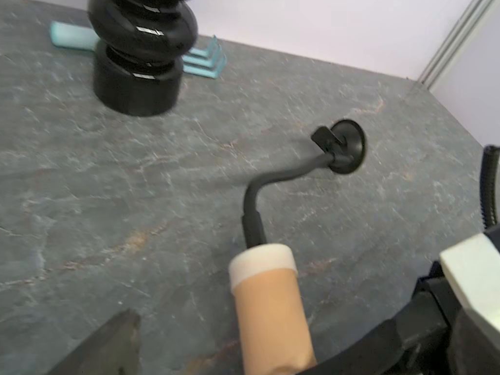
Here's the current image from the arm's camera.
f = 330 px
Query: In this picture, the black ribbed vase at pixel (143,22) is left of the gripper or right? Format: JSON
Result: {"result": "left"}
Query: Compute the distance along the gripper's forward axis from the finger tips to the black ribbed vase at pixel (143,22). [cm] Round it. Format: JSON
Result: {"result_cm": 26}
